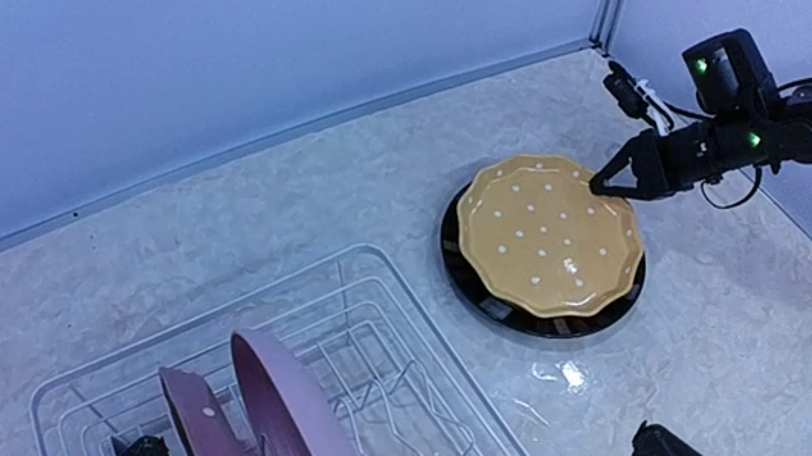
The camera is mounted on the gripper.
Say the depth of the black plate at (469, 284). Give it in inches. Looking through the camera, the black plate at (469, 284) is about 20.1 in away.
Let's figure out how wide the yellow dotted plate at (556, 249) is. Give it in inches. The yellow dotted plate at (556, 249) is approximately 7.8 in in width.
